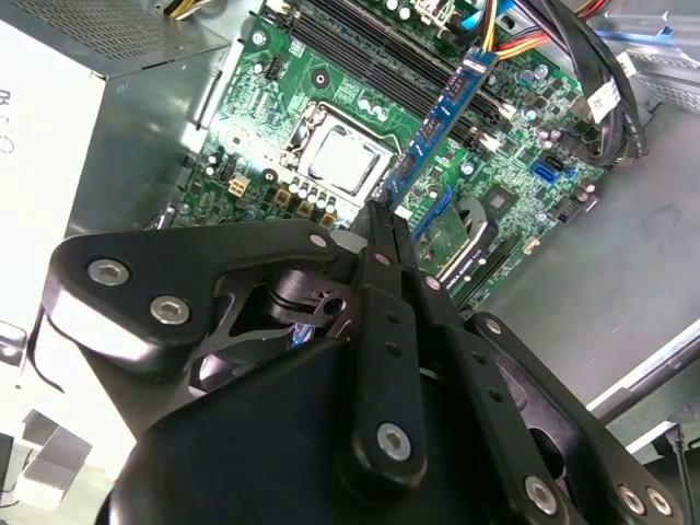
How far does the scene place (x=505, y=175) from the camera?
0.296 m

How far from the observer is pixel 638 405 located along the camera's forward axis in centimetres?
18.4

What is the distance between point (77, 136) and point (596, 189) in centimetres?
30.0

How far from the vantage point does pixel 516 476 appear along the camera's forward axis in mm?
66

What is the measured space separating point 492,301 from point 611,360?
0.124 meters

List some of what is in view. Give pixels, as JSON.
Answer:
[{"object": "cables", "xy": [606, 82]}]

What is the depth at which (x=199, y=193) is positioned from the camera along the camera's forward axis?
314 mm

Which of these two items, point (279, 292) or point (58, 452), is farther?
point (58, 452)

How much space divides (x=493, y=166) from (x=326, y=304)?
21.8 centimetres

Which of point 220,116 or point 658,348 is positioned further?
point 220,116

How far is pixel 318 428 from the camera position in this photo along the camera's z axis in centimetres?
6.8

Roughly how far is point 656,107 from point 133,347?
13.37 inches

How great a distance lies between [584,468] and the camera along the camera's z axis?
8.7 centimetres

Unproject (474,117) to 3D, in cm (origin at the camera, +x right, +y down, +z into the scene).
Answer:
(8.0, -9.1, 27.7)

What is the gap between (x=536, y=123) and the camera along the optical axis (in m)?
0.277

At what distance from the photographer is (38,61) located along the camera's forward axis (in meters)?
0.139

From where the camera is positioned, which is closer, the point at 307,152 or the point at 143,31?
the point at 143,31

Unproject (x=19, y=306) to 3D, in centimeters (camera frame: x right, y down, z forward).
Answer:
(-14.8, 2.1, 19.2)
